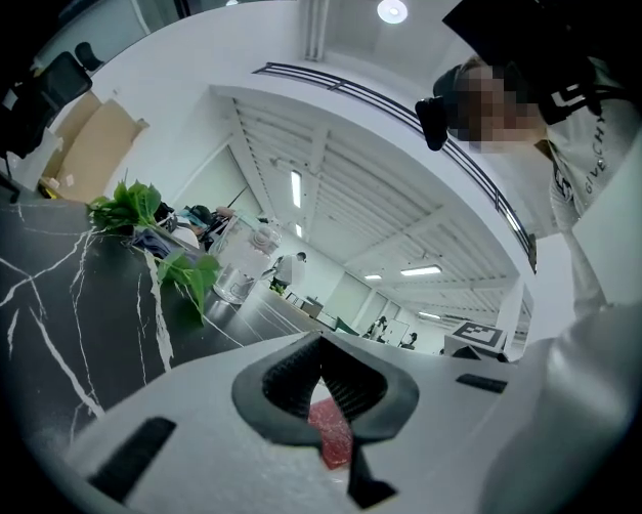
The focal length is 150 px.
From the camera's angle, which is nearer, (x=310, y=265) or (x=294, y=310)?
(x=294, y=310)

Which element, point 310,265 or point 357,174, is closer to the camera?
point 357,174

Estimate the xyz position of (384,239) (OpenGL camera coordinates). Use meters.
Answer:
(1.404, 0.397, -3.272)

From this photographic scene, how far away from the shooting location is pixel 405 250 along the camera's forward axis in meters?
3.10

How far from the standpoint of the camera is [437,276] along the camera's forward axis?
123.87 inches

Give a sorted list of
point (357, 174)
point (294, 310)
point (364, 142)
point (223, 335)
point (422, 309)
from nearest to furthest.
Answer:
point (223, 335)
point (294, 310)
point (364, 142)
point (357, 174)
point (422, 309)

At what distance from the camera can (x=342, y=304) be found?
15.834 feet

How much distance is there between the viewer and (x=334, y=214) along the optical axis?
3595mm

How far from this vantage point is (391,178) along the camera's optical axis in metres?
1.88

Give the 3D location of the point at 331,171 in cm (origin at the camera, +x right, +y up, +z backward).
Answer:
(17.5, 145.3, -242.6)

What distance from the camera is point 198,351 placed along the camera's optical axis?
0.12 m

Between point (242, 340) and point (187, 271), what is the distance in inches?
5.47

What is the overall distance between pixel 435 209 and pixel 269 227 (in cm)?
234.7

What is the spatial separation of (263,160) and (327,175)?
1.69m

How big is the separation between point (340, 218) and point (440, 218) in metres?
2.20

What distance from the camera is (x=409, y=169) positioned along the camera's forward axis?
1398 millimetres

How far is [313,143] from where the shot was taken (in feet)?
6.47
